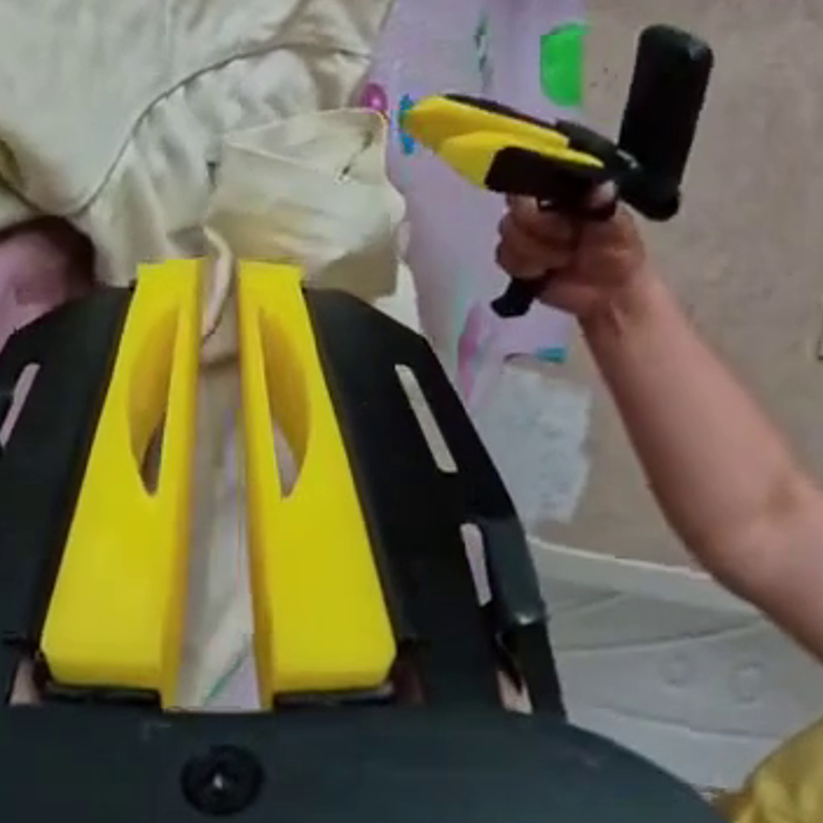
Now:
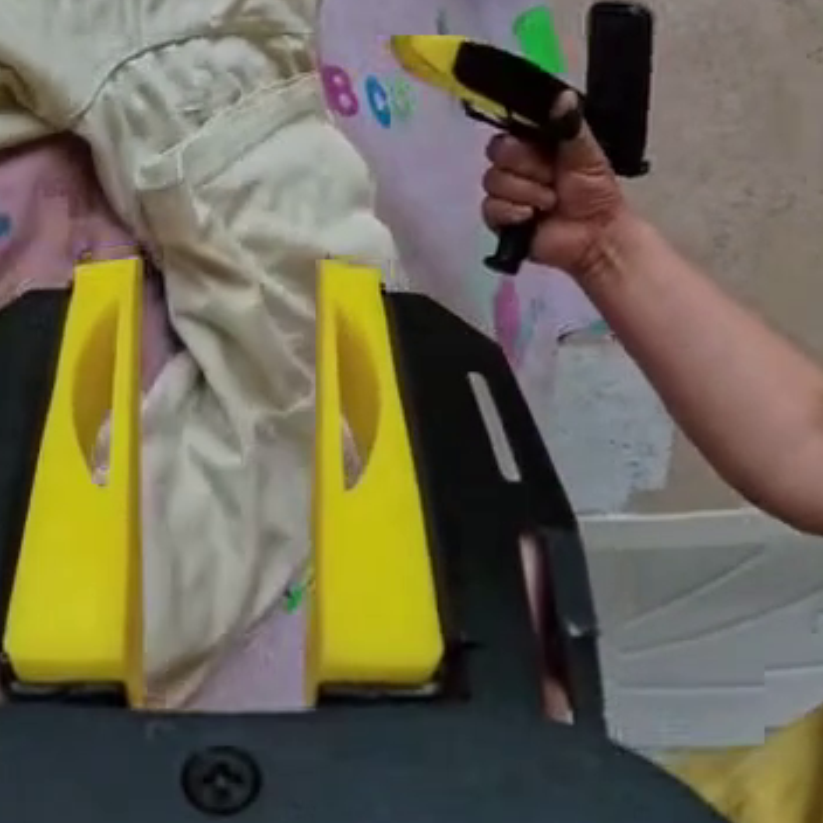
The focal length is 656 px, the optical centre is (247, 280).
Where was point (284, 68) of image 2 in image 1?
[328, 97]
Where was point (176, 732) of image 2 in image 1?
on the gripper
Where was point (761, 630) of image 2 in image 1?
[628, 665]
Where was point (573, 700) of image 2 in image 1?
on the gripper
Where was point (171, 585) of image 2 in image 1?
hidden
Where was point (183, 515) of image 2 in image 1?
hidden
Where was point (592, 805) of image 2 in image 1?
on the gripper
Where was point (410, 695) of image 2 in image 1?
on the gripper
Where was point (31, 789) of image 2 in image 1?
on the gripper
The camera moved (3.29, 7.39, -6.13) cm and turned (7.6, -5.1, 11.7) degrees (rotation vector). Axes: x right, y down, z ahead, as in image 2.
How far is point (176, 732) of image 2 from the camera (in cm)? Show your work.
Same point in image 1: it moves with the camera, so can't triangulate
Estimated depth ≈ 5.0 cm
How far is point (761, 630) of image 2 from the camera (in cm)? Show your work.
Same point in image 1: (628, 665)
Lens distortion: too large to triangulate
Estimated depth ≈ 132.9 cm
